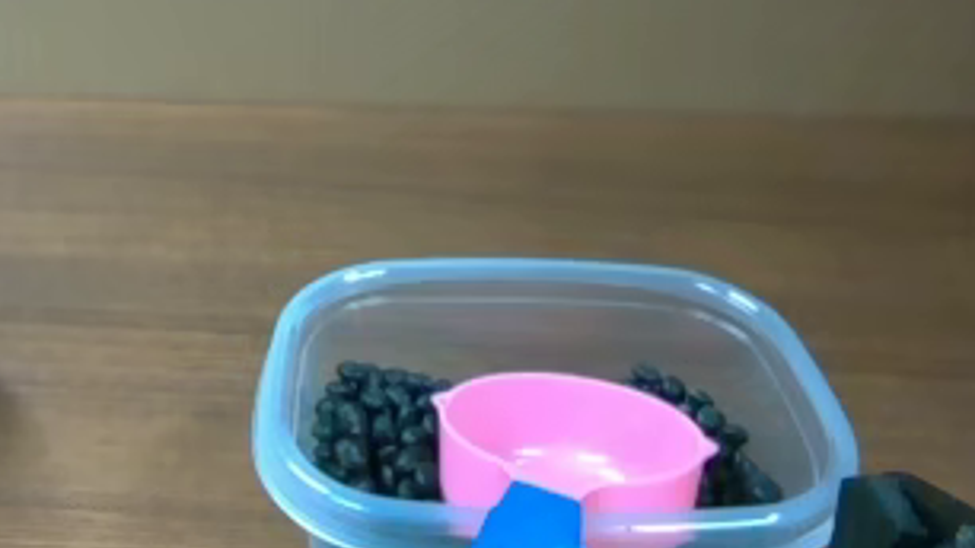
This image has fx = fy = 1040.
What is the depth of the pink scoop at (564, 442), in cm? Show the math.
Actual size ≈ 7.5 cm
Edges: (440, 438), (713, 447)
Size in pixels = sqrt((713 - 440)^2 + (447 - 438)^2) = 273 px
Distance = focal length * actual size / size in pixels = 1040 * 7.5 / 273 = 28.6 cm
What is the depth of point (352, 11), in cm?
61.7
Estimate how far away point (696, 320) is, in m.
0.34
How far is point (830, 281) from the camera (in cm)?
47.2
